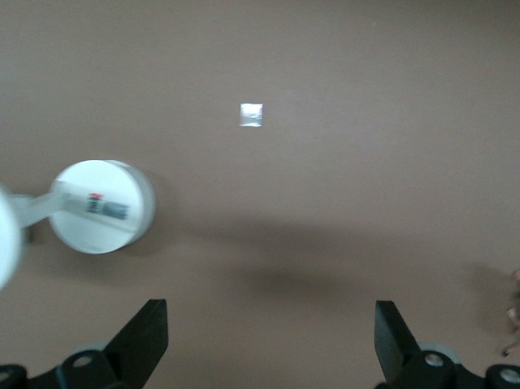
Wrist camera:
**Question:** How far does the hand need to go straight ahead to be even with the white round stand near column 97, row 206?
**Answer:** 27.8 centimetres.

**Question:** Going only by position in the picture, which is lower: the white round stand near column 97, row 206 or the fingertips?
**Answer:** The fingertips.

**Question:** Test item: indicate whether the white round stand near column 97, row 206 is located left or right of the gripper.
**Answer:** Left.

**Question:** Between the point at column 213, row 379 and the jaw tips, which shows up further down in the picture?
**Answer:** The point at column 213, row 379.

